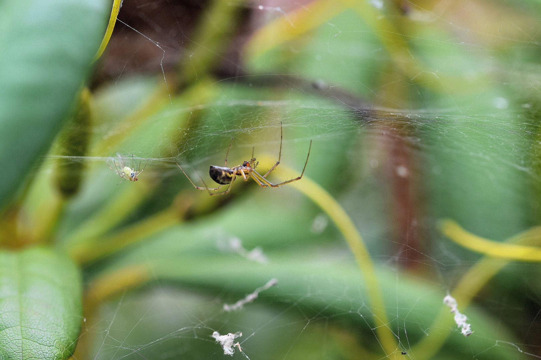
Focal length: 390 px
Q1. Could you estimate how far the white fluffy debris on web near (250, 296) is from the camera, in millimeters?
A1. about 50 millimeters

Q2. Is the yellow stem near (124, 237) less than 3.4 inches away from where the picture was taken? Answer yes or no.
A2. yes

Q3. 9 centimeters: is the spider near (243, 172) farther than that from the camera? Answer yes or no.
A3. no

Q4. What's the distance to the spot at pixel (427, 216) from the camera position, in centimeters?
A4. about 6 centimeters

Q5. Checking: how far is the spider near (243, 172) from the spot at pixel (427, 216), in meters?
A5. about 0.03 meters

